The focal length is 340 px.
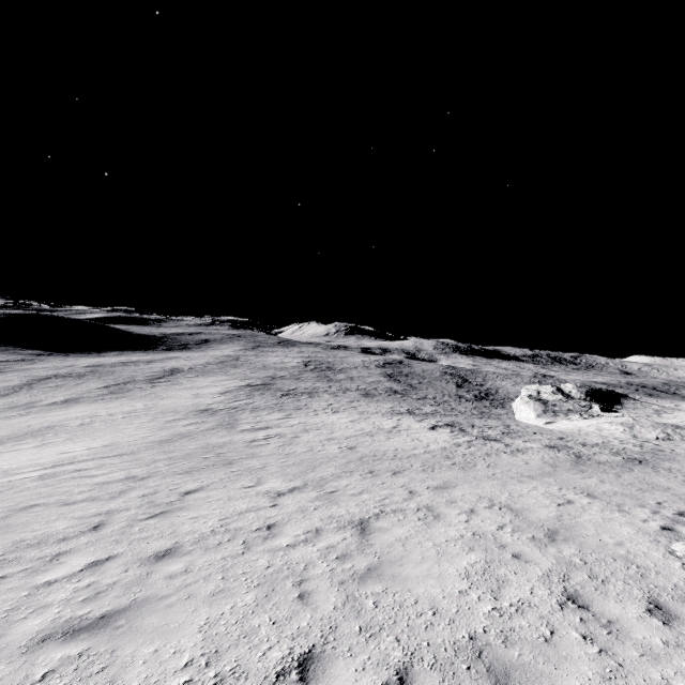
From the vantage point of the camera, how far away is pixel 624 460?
15438 mm

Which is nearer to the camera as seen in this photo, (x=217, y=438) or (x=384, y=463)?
(x=384, y=463)

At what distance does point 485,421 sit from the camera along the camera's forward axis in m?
35.7

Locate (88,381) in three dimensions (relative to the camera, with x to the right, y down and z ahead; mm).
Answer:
(-40936, 6291, 55156)

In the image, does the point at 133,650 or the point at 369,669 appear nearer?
the point at 369,669

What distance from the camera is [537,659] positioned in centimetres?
408

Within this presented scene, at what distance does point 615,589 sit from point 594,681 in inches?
91.8

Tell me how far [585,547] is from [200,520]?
8485 millimetres

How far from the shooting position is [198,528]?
7.93 metres

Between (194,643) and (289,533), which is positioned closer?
(194,643)

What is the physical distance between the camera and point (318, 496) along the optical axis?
1016cm

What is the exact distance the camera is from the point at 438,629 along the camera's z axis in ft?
15.1

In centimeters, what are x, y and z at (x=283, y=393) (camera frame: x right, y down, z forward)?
(-853, 730, 4916)

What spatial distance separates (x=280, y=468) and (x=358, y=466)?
3.06m

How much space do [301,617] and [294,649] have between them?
0.60 meters

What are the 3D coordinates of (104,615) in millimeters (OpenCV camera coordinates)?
(-3477, 3992, 5000)

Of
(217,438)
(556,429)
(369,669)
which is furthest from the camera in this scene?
(556,429)

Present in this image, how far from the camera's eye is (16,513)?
9.05m

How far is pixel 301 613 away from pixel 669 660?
179 inches

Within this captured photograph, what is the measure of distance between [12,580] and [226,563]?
142 inches

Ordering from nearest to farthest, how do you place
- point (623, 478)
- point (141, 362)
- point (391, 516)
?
point (391, 516) → point (623, 478) → point (141, 362)

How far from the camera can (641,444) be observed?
70.5ft

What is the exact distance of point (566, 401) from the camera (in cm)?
4212
